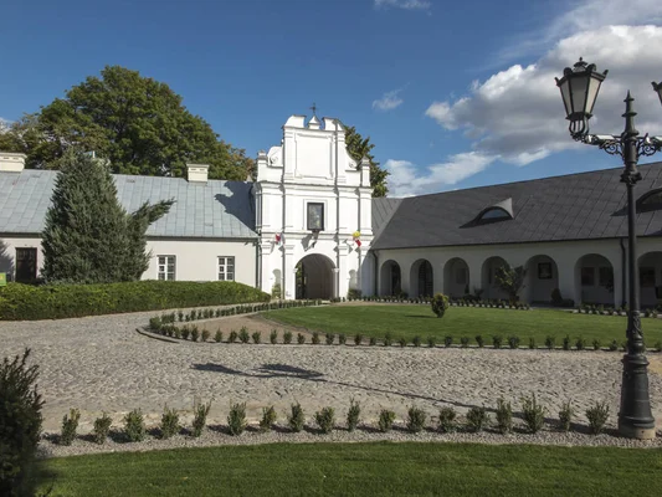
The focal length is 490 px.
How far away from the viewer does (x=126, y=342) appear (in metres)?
13.4

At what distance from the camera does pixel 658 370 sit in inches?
406

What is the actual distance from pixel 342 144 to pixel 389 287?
33.8ft

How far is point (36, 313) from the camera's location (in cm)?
1834

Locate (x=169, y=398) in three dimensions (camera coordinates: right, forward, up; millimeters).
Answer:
(-2590, 7903, -2400)

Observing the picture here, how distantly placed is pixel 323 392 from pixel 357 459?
2.91m

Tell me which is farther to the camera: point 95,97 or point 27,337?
point 95,97

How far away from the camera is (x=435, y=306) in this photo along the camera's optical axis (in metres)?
18.9

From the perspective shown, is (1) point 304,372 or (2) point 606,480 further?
(1) point 304,372

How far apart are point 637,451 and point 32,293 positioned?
63.4 ft

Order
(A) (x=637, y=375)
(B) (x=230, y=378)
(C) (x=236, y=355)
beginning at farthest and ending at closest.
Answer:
(C) (x=236, y=355), (B) (x=230, y=378), (A) (x=637, y=375)

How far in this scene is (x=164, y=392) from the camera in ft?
27.2

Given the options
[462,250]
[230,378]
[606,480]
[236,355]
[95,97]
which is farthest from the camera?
[95,97]

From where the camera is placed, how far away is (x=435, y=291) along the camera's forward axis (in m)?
30.6

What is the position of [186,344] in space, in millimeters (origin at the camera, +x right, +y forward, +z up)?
(-3866, 13221, -2582)

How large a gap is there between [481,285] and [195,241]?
54.2 feet

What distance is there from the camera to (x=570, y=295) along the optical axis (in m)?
24.8

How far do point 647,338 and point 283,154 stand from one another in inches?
860

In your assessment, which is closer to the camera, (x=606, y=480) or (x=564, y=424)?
(x=606, y=480)

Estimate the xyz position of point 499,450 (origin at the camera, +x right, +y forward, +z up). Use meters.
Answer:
(1.99, 5.80, -2.37)

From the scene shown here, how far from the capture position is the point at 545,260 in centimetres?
2883

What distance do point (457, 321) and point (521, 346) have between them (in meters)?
4.72

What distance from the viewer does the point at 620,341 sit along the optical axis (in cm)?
1332
